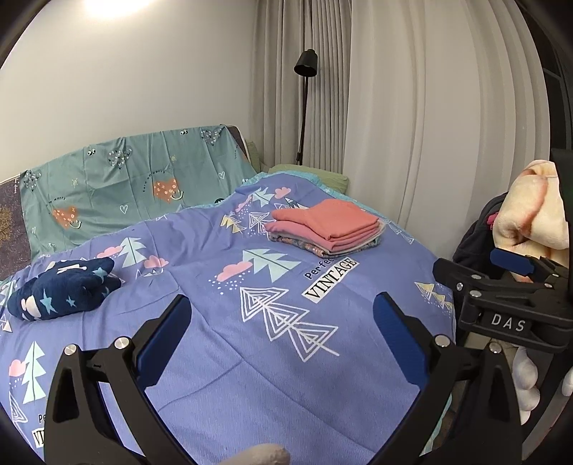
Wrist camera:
**Question:** How much more remote from the camera is the black floor lamp at [304, 104] than the spot at pixel [161, 263]?
**Answer:** 61.4 centimetres

**Question:** what is distance of the teal heart-print sheet at [125, 190] to the camera
**Answer:** 88.9 centimetres

**Question:** Distance between the black floor lamp at [304, 104] and the purple bedspread at [287, 376] please
**Answer:** 141.9 centimetres

**Question:** what is distance of the purple bedspread at [287, 376] to the camera
**Answer:** 25.6 centimetres

**Question:** Camera-to-spot at pixel [404, 392] range?
**Answer:** 21.0 centimetres

**Question:** Need the closer of the spot at pixel [237, 261] and the spot at pixel [242, 131] to the camera.
**Answer:** the spot at pixel [237, 261]

